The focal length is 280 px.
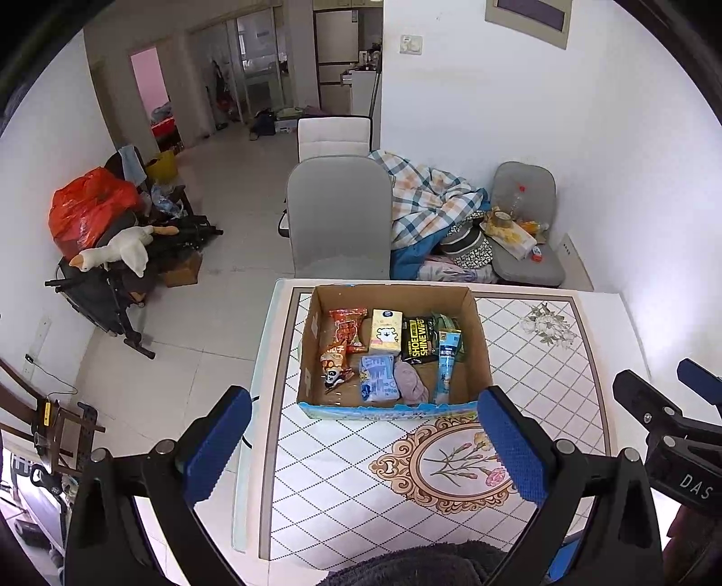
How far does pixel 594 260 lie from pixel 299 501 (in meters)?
1.369

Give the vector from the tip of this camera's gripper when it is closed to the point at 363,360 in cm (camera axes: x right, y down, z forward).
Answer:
(0.1, 7.4, 42.1)

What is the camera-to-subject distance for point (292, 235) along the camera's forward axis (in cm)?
102.8

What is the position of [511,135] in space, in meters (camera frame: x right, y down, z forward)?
(0.695, -0.801, 0.972)

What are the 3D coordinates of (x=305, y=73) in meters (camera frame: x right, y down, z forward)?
(-0.771, -3.123, 2.666)

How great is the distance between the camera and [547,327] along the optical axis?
63.1 centimetres

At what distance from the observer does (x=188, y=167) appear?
2.753 m

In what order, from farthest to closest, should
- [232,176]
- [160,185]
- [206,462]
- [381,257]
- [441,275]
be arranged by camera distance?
1. [232,176]
2. [160,185]
3. [441,275]
4. [381,257]
5. [206,462]

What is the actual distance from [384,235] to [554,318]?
667mm

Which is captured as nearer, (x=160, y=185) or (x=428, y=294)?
(x=428, y=294)

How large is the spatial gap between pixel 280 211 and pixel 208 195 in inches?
37.61

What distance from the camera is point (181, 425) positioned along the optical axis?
1.136 metres

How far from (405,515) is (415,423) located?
0.194m

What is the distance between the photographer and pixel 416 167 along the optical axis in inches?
47.18

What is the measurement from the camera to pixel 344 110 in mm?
3156

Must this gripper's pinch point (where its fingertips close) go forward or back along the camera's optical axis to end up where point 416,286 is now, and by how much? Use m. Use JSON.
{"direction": "forward", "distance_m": 0.435}

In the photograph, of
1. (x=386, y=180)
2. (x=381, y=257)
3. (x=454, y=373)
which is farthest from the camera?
(x=381, y=257)

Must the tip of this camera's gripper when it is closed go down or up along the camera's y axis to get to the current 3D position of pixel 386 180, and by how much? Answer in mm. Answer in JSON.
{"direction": "up", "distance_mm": 472}

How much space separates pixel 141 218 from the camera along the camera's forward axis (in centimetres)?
140.0

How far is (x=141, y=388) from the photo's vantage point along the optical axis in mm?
1224

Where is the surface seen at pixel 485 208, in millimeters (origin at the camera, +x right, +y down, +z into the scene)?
(584, -467, 1169)

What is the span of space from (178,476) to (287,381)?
534 mm

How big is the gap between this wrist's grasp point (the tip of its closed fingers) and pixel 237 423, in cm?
6.2

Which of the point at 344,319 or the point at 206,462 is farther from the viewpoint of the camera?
the point at 344,319

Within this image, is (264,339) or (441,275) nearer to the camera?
(264,339)

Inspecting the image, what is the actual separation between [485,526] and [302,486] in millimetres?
375

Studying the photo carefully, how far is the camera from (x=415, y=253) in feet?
3.718
